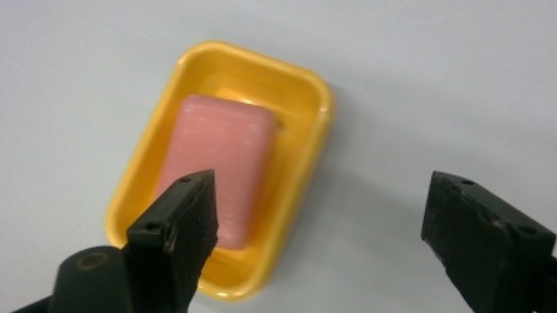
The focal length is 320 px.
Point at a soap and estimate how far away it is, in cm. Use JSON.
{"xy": [219, 162], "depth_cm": 16.5}
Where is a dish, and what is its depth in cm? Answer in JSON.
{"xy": [308, 89], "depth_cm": 18.0}
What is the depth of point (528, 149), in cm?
19.8
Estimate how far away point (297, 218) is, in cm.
19.9
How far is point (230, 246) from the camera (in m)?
0.162
